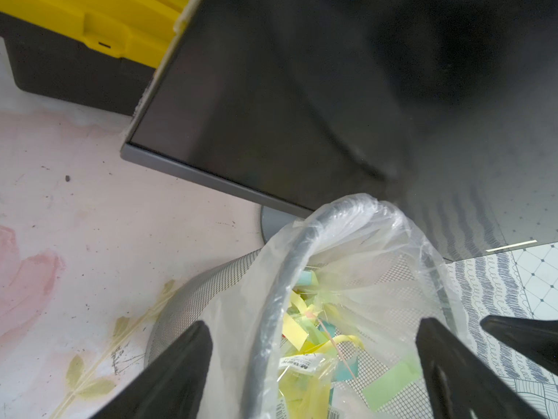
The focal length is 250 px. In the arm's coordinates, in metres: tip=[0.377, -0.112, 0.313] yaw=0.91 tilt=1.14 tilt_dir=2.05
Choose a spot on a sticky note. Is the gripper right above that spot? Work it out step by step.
Sticky note: at (383, 389)
Where the gripper would land: (280, 334)
Gap right in the picture ≈ 0.186 m
Gap up in the picture ≈ -0.045 m
Picture right, in the arm's axes = (cos(yaw), sin(yaw)) = (cos(0.91), sin(0.91)) = (0.614, 0.790)
Picture up, in the arm's axes = (-sin(yaw), cos(yaw)) = (-0.790, 0.614)
Move = gap right × picture right + gap up × picture up = 0.186 × (0.614, 0.790) + (-0.045) × (-0.790, 0.614) = (0.150, 0.119) m
New position = tip + move = (0.377, -0.112) + (0.150, 0.119) = (0.527, 0.007) m
Length of the move = √(0.150² + 0.119²) = 0.191 m
Lined up (within 0.02 m)? 0.191 ≥ 0.02, so no
